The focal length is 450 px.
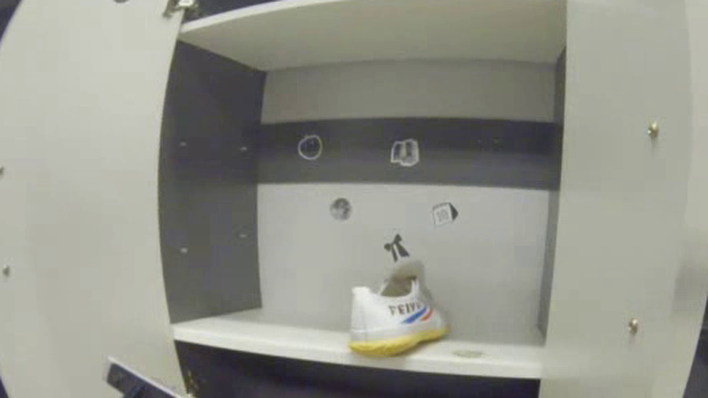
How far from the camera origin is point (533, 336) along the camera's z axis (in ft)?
1.712

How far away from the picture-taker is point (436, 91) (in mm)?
696

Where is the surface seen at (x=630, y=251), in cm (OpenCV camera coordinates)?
(12.9, 2.4, 17.4)

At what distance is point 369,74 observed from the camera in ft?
2.397

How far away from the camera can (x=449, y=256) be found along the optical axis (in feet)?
2.227

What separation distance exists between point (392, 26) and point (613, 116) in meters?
0.388

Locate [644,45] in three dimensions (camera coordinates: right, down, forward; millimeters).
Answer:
(128, -93, 163)

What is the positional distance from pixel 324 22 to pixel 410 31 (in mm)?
116

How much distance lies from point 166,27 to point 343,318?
591mm

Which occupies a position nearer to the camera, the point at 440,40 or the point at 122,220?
the point at 122,220

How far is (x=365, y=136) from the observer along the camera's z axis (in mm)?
727

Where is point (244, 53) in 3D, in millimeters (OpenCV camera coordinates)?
(-180, -258, 629)

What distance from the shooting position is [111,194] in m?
0.428

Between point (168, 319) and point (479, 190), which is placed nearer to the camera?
point (168, 319)

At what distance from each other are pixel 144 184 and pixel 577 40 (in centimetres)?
47.8

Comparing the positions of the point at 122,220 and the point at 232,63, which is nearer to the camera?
the point at 122,220

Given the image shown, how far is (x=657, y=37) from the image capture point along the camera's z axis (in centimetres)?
14.8

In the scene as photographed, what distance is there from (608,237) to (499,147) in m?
0.472

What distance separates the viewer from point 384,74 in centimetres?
72.3

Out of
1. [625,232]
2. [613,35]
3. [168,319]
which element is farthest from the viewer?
[168,319]

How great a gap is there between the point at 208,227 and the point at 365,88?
35.7 centimetres

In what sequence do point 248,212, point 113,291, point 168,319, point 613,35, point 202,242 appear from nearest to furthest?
point 613,35, point 113,291, point 168,319, point 202,242, point 248,212

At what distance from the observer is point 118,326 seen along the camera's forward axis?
41.9cm
